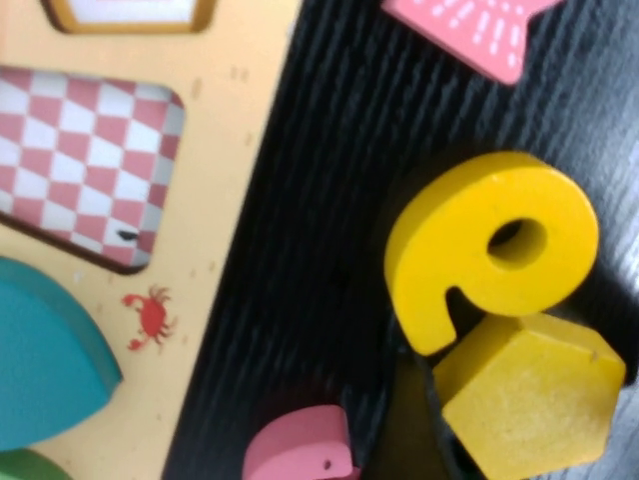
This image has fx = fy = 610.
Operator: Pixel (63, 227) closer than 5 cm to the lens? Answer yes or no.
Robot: No
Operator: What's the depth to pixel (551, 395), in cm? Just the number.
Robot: 11
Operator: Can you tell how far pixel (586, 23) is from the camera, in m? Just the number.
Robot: 0.10
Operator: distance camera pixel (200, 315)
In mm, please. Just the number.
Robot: 106
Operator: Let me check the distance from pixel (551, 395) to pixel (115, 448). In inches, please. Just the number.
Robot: 3
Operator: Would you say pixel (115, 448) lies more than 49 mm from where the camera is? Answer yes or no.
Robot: Yes
